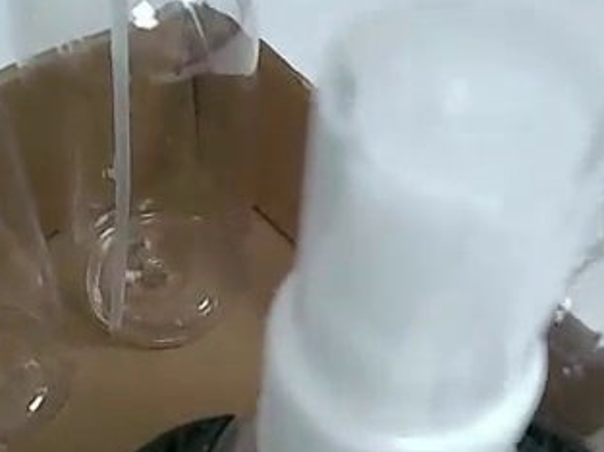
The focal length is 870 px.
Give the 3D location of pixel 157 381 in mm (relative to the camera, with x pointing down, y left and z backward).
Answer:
(36, 33, -200)

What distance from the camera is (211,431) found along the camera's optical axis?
0.120 m

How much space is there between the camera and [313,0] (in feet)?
0.939

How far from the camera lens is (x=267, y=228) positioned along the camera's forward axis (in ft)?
0.747

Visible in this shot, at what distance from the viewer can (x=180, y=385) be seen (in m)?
0.200

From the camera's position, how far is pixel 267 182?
220mm

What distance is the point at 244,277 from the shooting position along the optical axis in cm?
21.4

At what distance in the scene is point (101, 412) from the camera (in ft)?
0.637

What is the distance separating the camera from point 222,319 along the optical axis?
0.692 feet

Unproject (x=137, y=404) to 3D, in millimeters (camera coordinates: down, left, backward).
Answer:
(40, 37, -196)

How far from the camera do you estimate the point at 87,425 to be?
19.2 centimetres
